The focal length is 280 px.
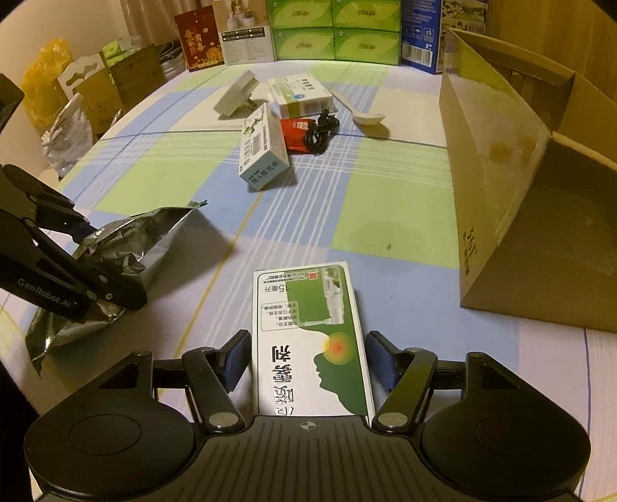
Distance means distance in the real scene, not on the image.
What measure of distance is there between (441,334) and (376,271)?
0.205ft

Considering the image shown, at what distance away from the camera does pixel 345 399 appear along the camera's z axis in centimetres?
10.7

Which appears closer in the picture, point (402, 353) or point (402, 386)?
point (402, 386)

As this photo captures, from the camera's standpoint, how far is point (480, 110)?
0.495 ft

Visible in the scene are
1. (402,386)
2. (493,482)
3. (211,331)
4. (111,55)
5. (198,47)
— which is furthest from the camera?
(111,55)

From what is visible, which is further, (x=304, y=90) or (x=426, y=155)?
(x=304, y=90)

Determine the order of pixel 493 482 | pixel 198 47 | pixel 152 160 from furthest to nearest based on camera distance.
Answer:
pixel 198 47, pixel 152 160, pixel 493 482

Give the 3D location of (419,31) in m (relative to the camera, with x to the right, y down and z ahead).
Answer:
(0.215, -0.447, 0.383)

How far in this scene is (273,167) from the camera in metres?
0.242

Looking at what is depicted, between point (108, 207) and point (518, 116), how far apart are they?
38.0 cm

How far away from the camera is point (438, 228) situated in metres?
0.216

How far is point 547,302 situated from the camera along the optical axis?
0.451ft

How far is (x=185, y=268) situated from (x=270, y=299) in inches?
4.25

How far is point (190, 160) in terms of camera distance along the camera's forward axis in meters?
0.311

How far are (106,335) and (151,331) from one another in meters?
0.046

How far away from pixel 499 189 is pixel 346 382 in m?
0.122

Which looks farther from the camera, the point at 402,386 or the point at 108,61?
the point at 108,61

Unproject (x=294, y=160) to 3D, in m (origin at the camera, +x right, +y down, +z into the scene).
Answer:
(-0.012, -0.109, 0.284)

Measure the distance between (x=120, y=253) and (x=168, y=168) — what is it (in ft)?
0.595

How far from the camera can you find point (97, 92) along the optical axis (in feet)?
2.669

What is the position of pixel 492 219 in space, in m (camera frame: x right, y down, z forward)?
(0.100, -0.025, 0.131)

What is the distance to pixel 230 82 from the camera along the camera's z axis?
1.525ft

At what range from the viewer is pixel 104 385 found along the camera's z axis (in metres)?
0.059
